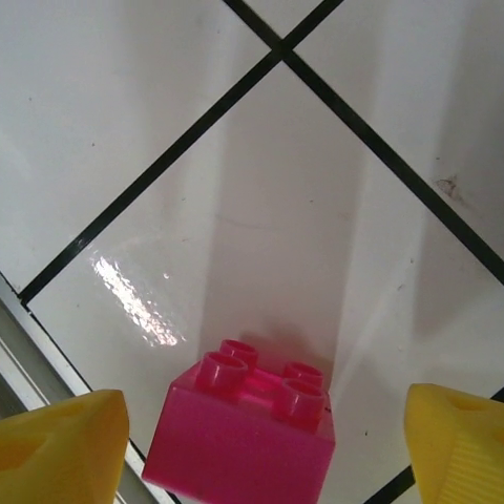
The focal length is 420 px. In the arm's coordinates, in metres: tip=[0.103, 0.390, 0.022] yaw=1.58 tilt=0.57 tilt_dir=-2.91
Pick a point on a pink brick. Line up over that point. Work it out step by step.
Pink brick: pixel (245, 435)
Spot straight below the gripper: (263, 409)
Offset right in the image ≈ -0.001 m
Offset up in the image ≈ 0.001 m
Image right, in the arm's axes = (cos(yaw), sin(yaw)) = (cos(1.58), sin(1.58)) = (-0.009, 1.000)
Image up, in the arm's axes = (-sin(yaw), cos(yaw)) = (-1.000, -0.009)
Move = offset right × image right + offset up × image up = -0.001 × (-0.009, 1.000) + 0.001 × (-1.000, -0.009) = (-0.001, -0.001) m
Target = tip + move = (0.103, 0.390) + (-0.001, -0.001) = (0.102, 0.389) m
Distance to move = √((-0.001)² + (-0.001)²) = 0.001 m
Already lined up (within 0.02 m)? 0.001 < 0.02, so yes
